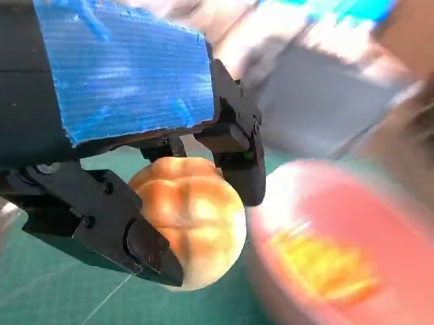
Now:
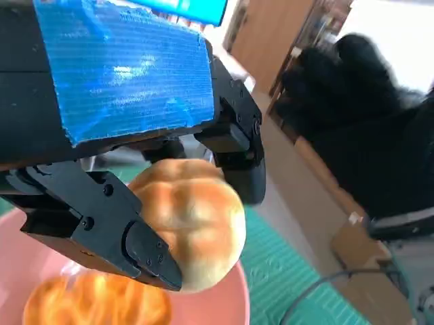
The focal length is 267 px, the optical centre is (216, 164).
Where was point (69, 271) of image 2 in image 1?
[284, 227]
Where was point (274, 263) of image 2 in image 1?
out of view
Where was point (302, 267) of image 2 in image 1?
out of view
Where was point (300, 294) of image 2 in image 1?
out of view
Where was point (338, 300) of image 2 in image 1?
out of view
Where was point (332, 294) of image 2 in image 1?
out of view
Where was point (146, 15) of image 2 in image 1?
on the gripper
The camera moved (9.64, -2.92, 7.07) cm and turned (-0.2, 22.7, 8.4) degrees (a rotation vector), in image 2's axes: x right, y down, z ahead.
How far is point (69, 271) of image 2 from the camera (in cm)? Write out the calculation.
Same point in image 1: (284, 227)
Lens distortion: small
Corrected for the turn = (284, 227) rotated by (0.2, -22.7, -8.4) degrees = (185, 222)
Disparity in x = 185 − 69 = 116 px
Pixels from centre = 185 − 216 = -31 px
Depth = (focal length × move right − pixels from centre × move ahead) / disparity = (267 × 9.64 − (-31) × 7.07) / 116 = (2573.88 − (-219.17)) / 116 = 2793.05 / 116 = 24.1 cm
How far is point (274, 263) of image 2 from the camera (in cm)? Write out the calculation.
Same point in image 1: out of view, so can't triangulate
Estimated depth ≈ 38.1 cm
